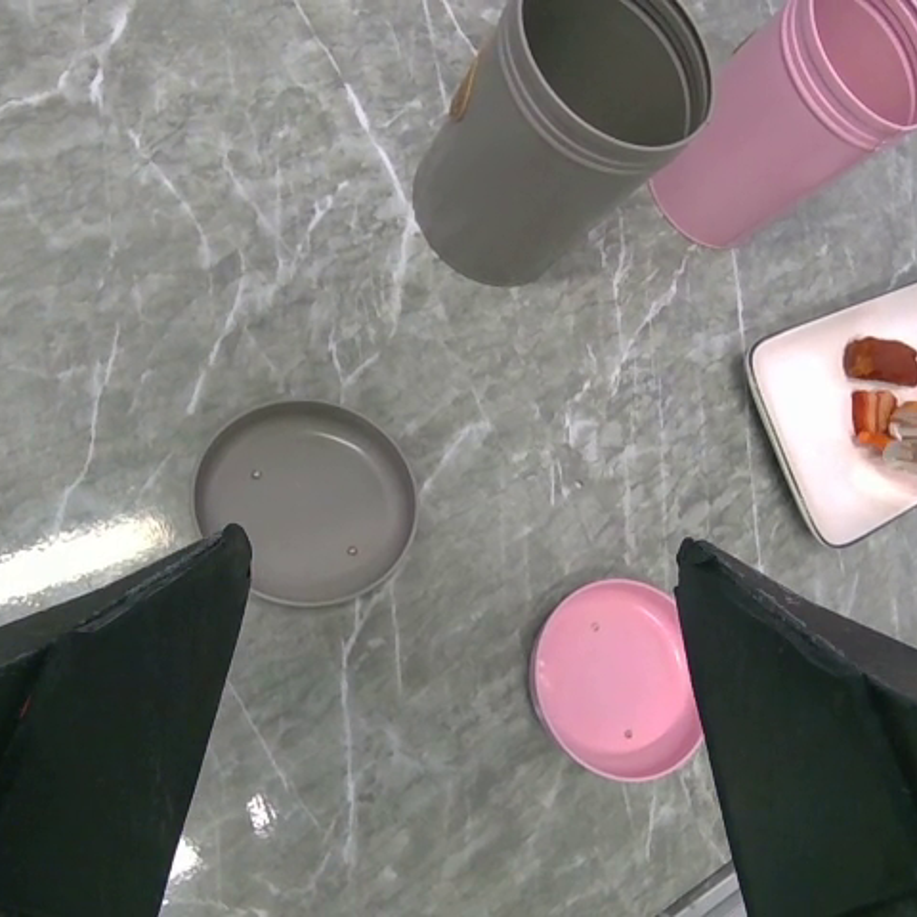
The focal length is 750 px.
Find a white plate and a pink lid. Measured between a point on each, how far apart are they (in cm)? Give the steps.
White plate: at (847, 491), depth ≈ 53.5 cm
Pink lid: at (610, 663), depth ≈ 44.8 cm
Offset across the image ≈ 21.0 cm
Depth offset = 53.5 − 44.8 = 8.7 cm
Total distance = √(offset across the image² + depth offset²) = √(21.0² + 8.7²) = 22.7 cm
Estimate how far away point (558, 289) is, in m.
0.491
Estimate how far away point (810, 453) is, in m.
0.533
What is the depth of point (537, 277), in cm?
48.5
